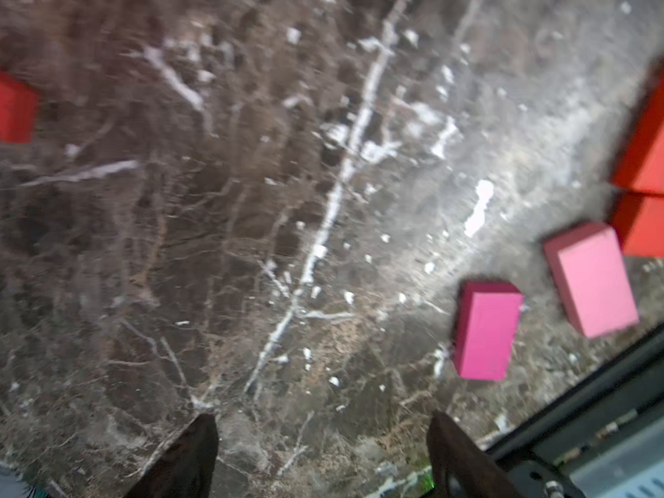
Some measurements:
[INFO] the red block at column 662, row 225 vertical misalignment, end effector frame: Up: 0.03 m
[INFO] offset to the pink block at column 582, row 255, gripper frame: Right: 0.14 m, up: 0.02 m and forward: 0.09 m
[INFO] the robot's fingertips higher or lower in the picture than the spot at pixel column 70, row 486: Higher
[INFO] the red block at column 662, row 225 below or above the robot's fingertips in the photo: Above
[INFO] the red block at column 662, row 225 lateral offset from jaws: Right: 0.18 m
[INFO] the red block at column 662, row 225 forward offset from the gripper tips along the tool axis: 0.08 m
